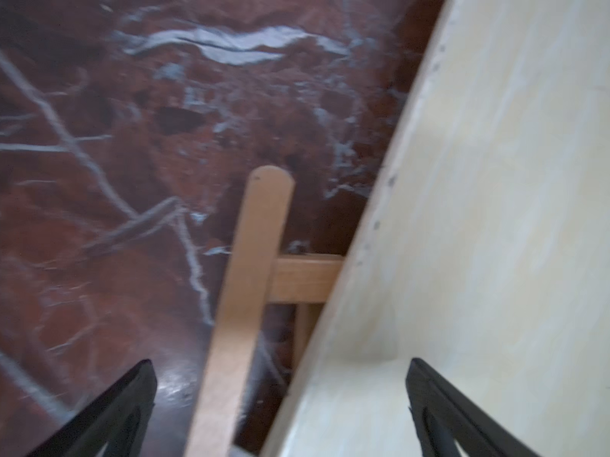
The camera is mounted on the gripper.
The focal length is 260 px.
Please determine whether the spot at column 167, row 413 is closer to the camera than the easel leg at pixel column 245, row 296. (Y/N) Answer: N
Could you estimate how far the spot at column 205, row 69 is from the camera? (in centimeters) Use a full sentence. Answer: From where the picture was taken, the spot at column 205, row 69 is about 13.7 centimeters away.
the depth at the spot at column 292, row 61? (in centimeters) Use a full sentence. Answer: The spot at column 292, row 61 is at a depth of 14.4 centimeters.
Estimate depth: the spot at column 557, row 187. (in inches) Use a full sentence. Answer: The estimated depth of the spot at column 557, row 187 from the camera is 4.7 inches.
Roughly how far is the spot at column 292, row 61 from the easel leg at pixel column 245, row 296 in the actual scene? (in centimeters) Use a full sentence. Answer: The real-world distance between the spot at column 292, row 61 and the easel leg at pixel column 245, row 296 is approximately 12.3 centimeters.
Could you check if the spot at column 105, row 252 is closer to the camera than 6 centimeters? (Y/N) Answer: N
